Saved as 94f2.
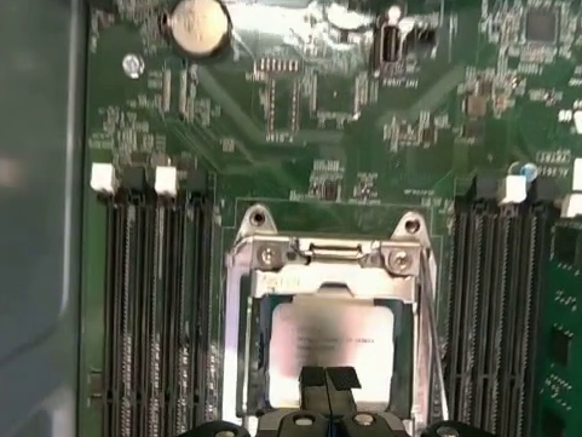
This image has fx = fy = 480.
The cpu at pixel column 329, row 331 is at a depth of 6.7 inches.
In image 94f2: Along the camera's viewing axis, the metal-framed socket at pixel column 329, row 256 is 6.7 inches out.
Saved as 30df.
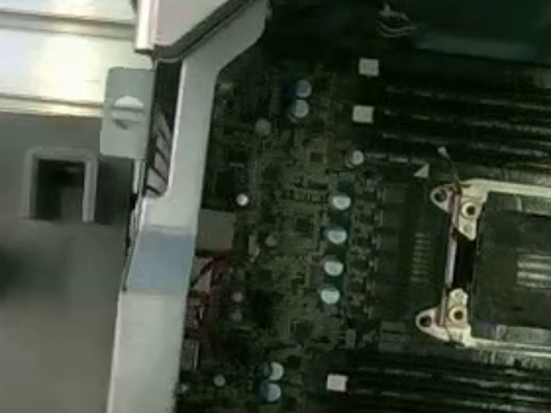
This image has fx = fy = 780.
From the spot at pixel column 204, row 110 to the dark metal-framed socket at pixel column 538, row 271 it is 8.0 inches.
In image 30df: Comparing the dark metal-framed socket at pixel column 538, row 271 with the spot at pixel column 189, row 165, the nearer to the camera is the spot at pixel column 189, row 165.
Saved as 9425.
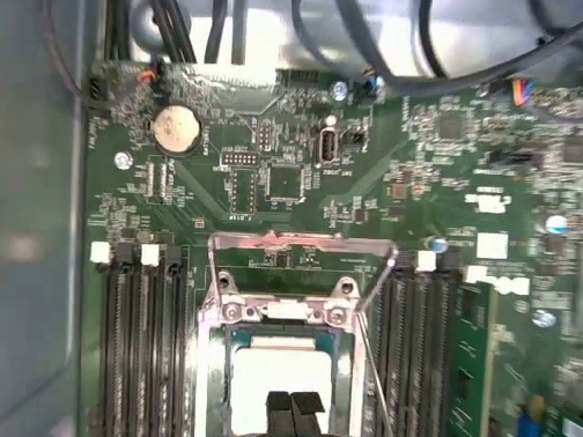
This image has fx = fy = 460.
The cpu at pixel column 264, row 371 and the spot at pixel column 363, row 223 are 3.1 inches apart.
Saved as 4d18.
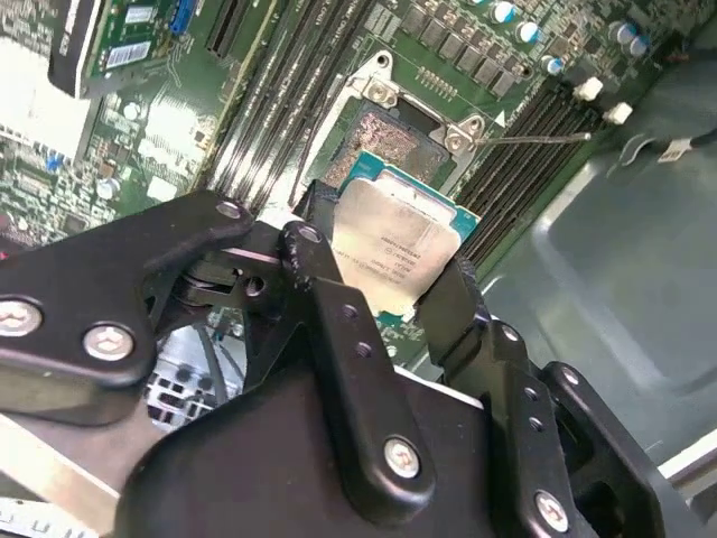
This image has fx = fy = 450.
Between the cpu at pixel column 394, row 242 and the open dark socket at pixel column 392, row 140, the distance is 3.8 inches.
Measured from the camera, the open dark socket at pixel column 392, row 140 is 8.9 inches away.
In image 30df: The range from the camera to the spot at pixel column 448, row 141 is 14.0 inches.
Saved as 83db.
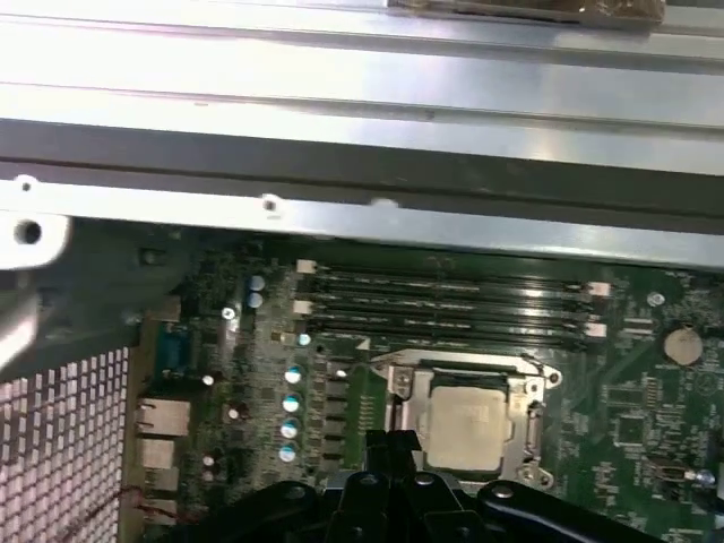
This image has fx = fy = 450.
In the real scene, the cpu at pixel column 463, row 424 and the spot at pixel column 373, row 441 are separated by 4.2 inches, point to point.
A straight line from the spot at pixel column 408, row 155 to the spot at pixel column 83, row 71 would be 10.0 inches long.
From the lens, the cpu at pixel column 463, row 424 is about 9.3 inches away.
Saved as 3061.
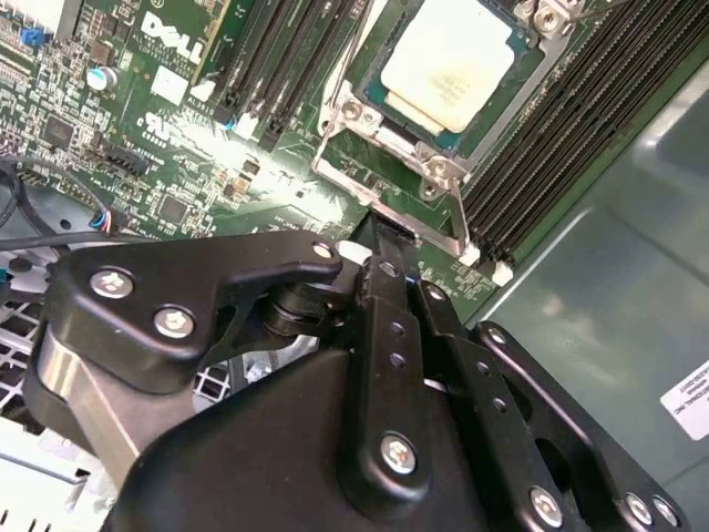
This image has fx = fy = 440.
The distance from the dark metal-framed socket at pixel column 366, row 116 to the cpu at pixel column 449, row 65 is 1.6 inches.
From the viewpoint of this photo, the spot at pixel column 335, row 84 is 7.3 inches away.
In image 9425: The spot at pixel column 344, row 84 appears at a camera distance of 8.3 inches.
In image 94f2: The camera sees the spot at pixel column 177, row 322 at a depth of 6.9 inches.
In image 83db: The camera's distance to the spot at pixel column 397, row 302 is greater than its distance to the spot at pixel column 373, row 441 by 3.8 inches.
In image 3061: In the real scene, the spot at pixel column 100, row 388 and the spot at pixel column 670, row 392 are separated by 6.0 inches, point to point.
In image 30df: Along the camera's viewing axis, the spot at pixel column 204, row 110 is 8.3 inches out.
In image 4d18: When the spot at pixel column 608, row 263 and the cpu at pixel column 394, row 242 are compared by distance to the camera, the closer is the cpu at pixel column 394, row 242.
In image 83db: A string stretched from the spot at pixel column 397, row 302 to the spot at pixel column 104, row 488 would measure 6.3 inches.
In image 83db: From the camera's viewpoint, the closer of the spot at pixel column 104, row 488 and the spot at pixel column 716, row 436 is the spot at pixel column 104, row 488.
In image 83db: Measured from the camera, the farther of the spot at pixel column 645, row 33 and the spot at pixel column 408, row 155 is the spot at pixel column 645, row 33.
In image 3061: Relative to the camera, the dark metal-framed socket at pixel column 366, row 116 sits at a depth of 7.5 inches.
